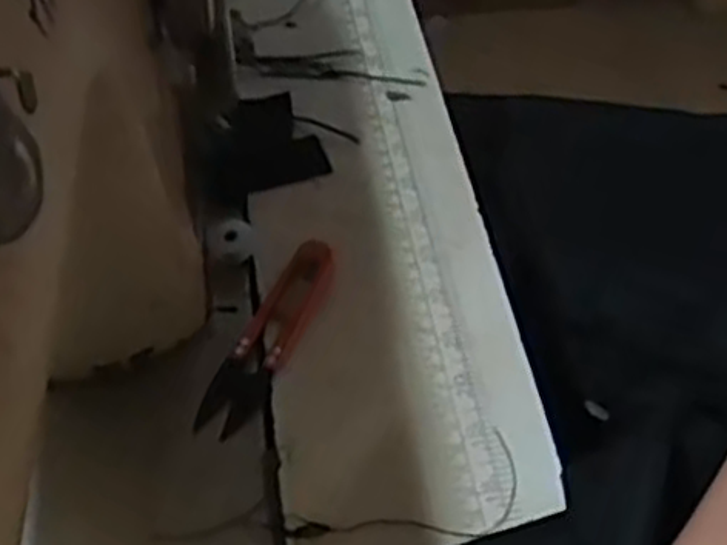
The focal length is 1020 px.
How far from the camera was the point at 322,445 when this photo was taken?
40.1 cm

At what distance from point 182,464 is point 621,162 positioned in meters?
0.559

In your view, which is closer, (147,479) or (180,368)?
(147,479)

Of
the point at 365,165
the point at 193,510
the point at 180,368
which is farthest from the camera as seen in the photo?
the point at 365,165

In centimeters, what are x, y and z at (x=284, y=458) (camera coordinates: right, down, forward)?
(-3.1, 7.3, 40.0)

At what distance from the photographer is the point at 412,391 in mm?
420

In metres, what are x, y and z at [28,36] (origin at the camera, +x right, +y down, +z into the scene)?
(-0.079, -0.056, 0.245)

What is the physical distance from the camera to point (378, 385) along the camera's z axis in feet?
1.382

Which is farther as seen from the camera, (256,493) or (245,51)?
(245,51)

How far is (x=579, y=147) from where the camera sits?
32.66 inches

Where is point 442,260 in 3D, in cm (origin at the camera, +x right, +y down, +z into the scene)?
(3.7, -0.5, 46.8)

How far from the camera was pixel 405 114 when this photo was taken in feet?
1.755

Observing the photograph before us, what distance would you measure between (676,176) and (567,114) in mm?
121

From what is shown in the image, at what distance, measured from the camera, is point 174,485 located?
39.7cm

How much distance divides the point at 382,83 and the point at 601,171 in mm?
359

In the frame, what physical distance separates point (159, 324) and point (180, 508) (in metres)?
0.079

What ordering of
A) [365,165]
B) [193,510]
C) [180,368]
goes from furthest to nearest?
[365,165]
[180,368]
[193,510]

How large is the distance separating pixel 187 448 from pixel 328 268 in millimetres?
104

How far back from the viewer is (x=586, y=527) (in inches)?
12.84

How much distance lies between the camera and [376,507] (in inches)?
15.03

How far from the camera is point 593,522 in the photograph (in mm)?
327

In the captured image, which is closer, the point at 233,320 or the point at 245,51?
the point at 233,320

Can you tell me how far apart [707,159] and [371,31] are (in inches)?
15.26
